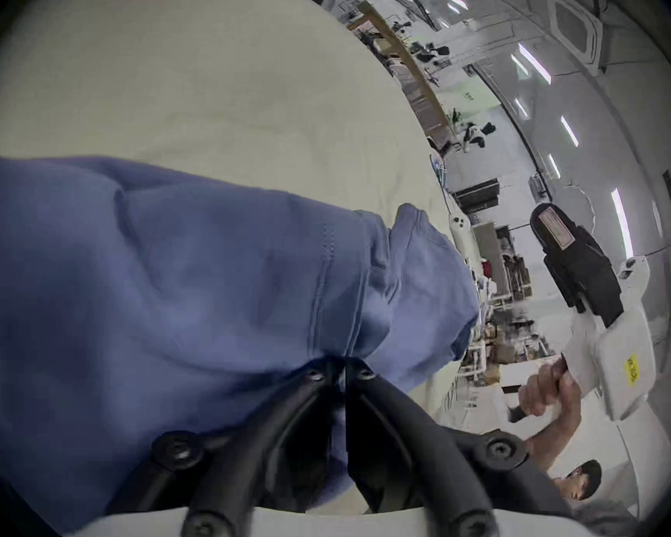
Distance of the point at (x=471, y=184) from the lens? Around 3.917 meters.
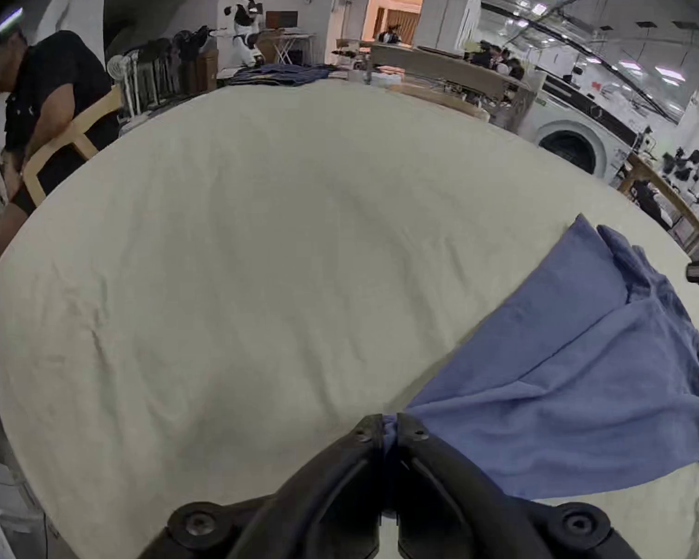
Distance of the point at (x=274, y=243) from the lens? Around 0.223 meters.
